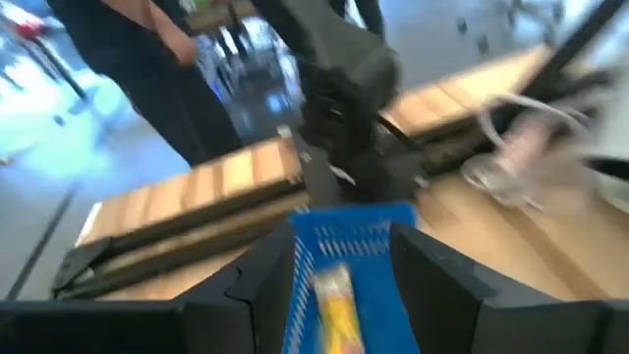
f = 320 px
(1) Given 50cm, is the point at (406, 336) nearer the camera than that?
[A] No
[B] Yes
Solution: [B]
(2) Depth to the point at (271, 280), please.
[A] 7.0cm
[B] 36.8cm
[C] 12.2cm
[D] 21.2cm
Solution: [A]
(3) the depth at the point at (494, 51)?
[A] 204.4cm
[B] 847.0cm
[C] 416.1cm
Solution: [A]
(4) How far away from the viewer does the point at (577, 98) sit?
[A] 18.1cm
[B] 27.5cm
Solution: [B]
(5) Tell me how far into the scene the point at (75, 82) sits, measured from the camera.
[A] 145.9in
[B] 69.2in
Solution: [A]
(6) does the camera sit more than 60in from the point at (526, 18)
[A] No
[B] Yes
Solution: [B]
